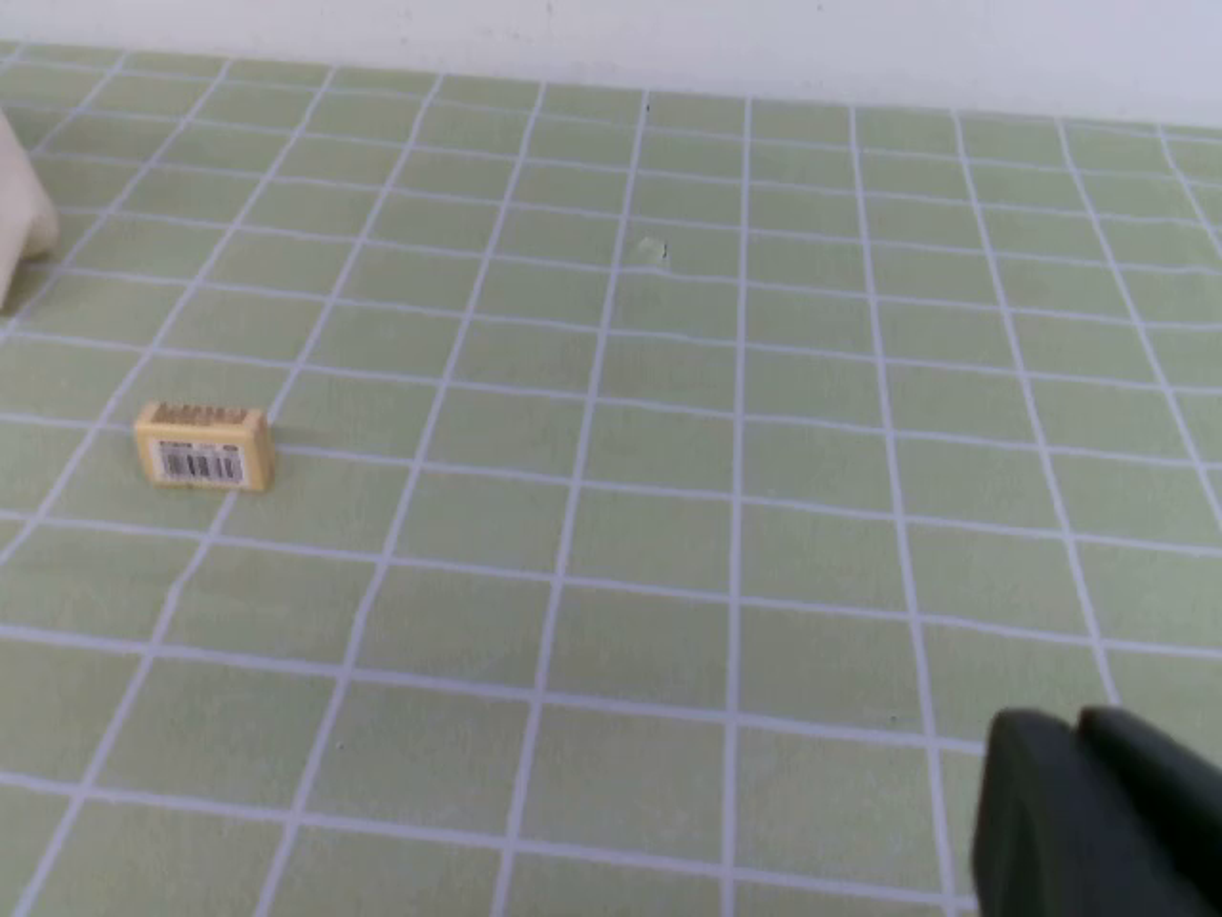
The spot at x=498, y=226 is 0.0 centimeters above the table.
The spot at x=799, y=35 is 2.8 centimeters above the table.
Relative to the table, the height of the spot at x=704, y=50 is 1.8 centimeters.
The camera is 24.3 centimeters above the table.
